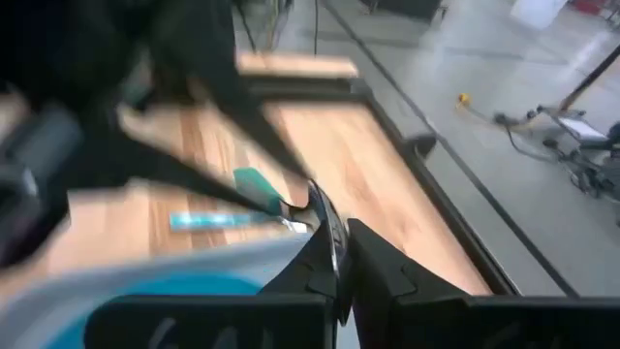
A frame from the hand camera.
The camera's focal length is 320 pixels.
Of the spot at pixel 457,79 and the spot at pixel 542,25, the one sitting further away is the spot at pixel 542,25.
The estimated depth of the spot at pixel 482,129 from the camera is 261.1 centimeters.
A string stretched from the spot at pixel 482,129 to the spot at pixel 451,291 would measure 293.9 centimeters.
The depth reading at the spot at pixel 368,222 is 43.9 centimeters.
